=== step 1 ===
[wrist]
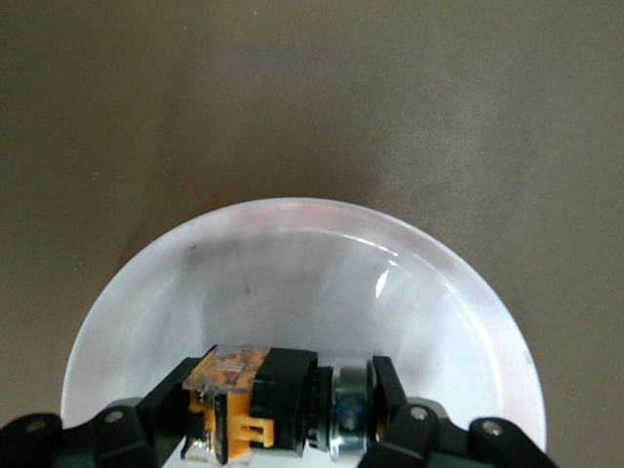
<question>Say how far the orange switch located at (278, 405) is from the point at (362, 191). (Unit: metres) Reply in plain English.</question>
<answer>Taking depth into account, the orange switch located at (278, 405) and the point at (362, 191) are 0.085 m apart.</answer>
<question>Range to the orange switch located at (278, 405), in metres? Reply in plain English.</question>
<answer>From the viewpoint of this photo, the orange switch located at (278, 405) is 0.127 m away.</answer>
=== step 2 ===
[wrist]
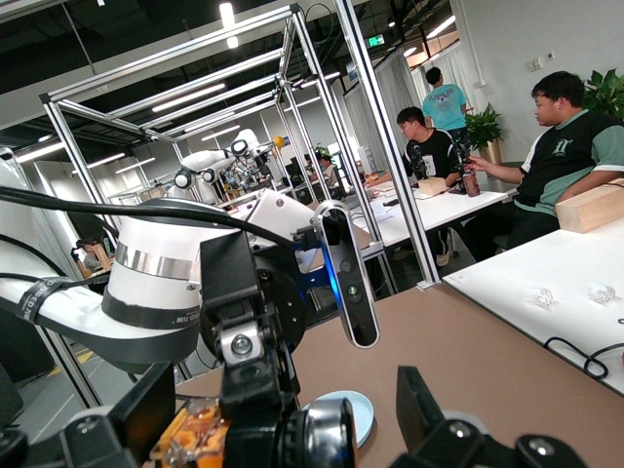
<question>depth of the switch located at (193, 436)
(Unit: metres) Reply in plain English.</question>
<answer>From the lens, the switch located at (193, 436) is about 0.139 m away.</answer>
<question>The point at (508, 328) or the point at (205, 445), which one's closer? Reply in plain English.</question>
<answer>When the point at (205, 445) and the point at (508, 328) are compared by distance to the camera, the closer is the point at (205, 445).</answer>
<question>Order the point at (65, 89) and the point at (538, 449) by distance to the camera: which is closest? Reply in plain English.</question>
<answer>Comparing how far the point at (65, 89) and the point at (538, 449) are from the camera, the nearer is the point at (538, 449).</answer>
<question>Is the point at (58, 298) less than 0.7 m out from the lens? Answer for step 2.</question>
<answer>Yes.</answer>
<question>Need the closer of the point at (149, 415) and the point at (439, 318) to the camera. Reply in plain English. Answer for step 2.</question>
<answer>Weighing the point at (149, 415) against the point at (439, 318) for camera distance, the nearer is the point at (149, 415).</answer>
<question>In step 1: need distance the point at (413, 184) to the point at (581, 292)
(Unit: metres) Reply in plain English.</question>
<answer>In the real scene, the point at (413, 184) and the point at (581, 292) are separated by 0.081 m, point to point.</answer>
